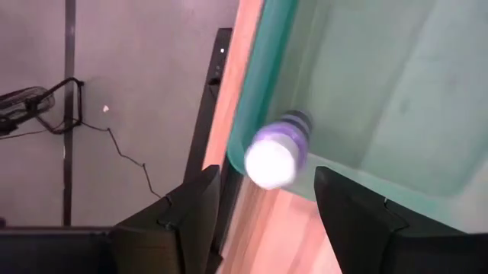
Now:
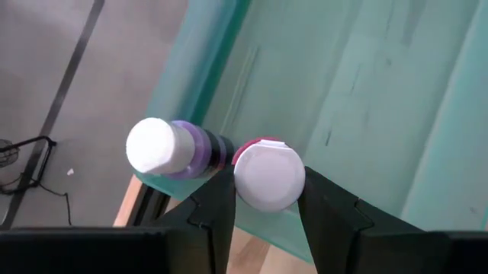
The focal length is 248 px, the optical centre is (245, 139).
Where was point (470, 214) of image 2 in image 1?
out of view
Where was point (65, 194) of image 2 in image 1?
[108, 129]
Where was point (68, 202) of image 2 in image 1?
[112, 135]
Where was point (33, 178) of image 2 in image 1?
[75, 118]
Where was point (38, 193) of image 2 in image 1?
[84, 130]
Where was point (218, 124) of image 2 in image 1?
[288, 96]
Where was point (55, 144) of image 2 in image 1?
[82, 83]
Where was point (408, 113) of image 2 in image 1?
out of view
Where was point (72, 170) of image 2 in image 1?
[106, 107]
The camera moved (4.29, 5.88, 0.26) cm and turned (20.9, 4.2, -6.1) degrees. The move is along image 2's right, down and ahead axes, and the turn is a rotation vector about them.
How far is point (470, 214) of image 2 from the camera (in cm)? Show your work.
Match in image 1: out of view, so can't triangulate
Depth by eye ≈ 15.9 cm
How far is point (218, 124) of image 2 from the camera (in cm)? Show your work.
Match in image 1: (288, 96)
Lens distortion: small
With the camera's turn undone = (288, 96) rotated by (-20.9, -4.2, 6.1) degrees = (269, 191)
Shift in y = 191 - 124 = 67 px
Pixels from centre = 191 - 139 = 52 px
Depth = (focal length · move down - pixels from centre · move ahead) / shift = (248 · 5.88 - 52 · 0.26) / 67 = (1458.24 - 13.52) / 67 = 1444.72 / 67 = 21.6 cm
